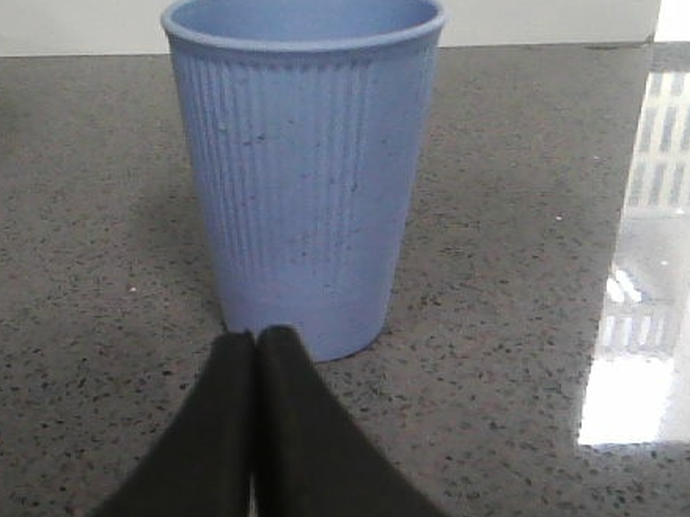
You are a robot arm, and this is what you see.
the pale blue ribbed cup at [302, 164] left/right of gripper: right
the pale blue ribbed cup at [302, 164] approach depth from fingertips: 9.2 cm
